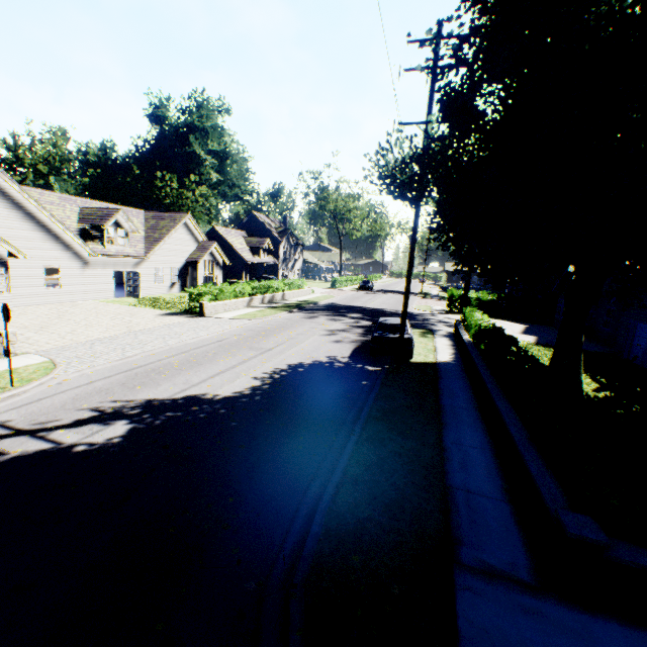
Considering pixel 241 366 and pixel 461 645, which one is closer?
pixel 461 645

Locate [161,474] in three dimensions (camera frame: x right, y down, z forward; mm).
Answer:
(-3033, 2825, 6047)

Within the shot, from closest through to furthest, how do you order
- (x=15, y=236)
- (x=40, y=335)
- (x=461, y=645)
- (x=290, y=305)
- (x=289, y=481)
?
(x=461, y=645) < (x=289, y=481) < (x=40, y=335) < (x=15, y=236) < (x=290, y=305)

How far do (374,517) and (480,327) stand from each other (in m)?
12.6

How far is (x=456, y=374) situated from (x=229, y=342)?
10.2 metres

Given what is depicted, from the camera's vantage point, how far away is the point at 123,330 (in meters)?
16.3

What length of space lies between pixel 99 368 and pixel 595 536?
13041 mm

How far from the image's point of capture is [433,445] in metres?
7.60

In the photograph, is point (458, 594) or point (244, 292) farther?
point (244, 292)

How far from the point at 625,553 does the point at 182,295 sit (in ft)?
105

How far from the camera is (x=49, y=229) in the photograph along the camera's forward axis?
2088cm

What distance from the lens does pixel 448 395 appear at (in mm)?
10719

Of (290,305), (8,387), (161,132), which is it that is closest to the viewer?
(8,387)

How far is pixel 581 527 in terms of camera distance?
419 centimetres

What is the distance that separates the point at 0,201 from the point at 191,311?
38.6 feet

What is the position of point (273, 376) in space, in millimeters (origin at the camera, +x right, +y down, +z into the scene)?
(-1776, 1884, 11484)

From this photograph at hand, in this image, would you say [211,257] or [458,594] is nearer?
[458,594]

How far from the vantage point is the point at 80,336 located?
1467cm

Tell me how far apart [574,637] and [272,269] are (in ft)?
174

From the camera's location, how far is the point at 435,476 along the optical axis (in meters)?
6.45

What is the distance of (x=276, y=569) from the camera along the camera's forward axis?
4.36 meters

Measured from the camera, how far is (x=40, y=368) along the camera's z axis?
10352 millimetres

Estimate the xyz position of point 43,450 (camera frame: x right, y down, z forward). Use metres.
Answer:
(-5.60, 2.54, 6.48)
